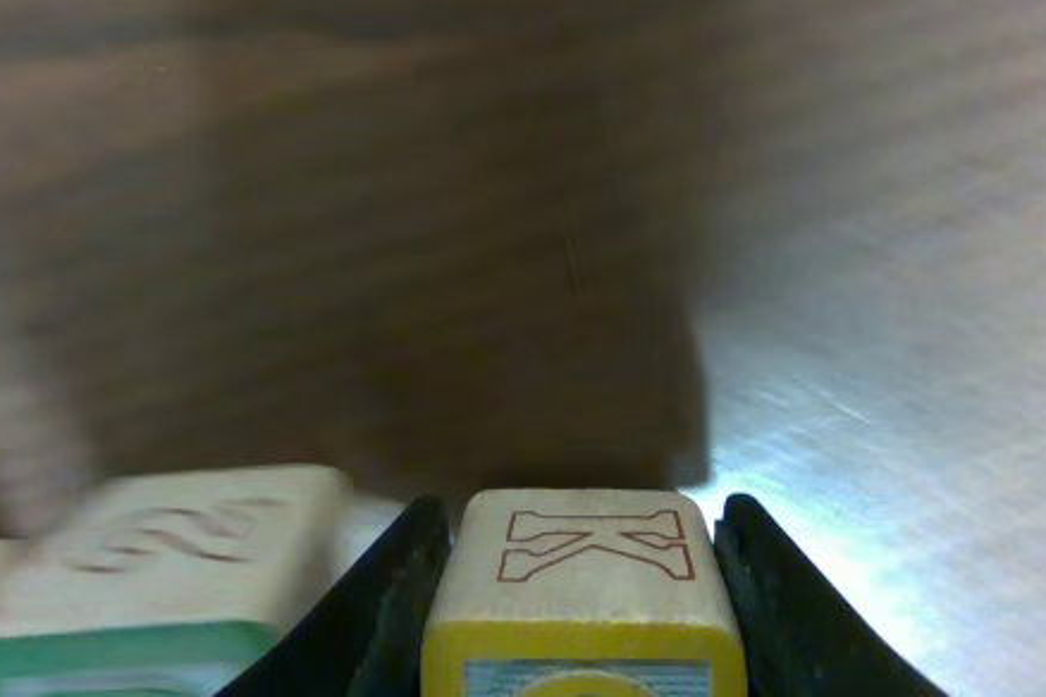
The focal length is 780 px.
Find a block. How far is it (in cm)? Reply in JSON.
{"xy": [581, 609], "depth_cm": 7.5}
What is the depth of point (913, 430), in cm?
10.5
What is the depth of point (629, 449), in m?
0.103
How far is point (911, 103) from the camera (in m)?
0.094
